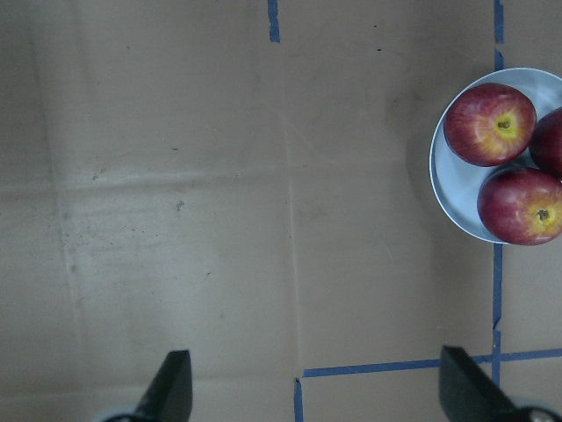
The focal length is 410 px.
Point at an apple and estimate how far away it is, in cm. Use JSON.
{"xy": [490, 120], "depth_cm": 37.0}
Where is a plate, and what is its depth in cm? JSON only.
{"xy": [457, 179], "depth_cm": 44.2}
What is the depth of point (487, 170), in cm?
44.1
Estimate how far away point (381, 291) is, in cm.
46.3
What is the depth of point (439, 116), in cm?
43.7
